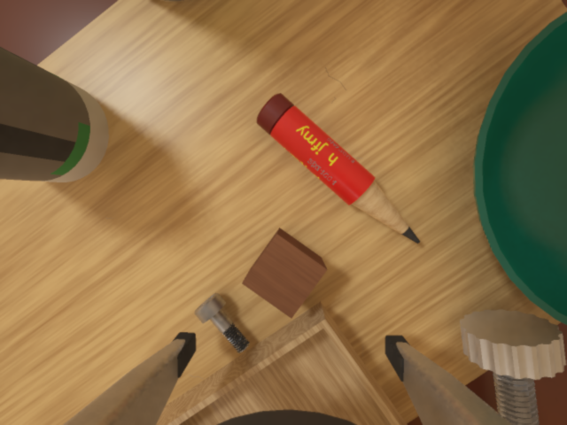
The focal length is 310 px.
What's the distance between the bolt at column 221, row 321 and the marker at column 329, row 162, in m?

roughly 0.095 m

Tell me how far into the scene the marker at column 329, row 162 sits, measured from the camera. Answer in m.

roughly 0.141 m

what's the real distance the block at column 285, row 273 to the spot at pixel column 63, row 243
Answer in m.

roughly 0.124 m

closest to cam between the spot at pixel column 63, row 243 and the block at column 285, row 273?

the block at column 285, row 273

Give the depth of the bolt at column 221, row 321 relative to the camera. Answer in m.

roughly 0.154 m

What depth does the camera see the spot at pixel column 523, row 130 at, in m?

roughly 0.152 m

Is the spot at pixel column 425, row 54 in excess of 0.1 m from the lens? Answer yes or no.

yes

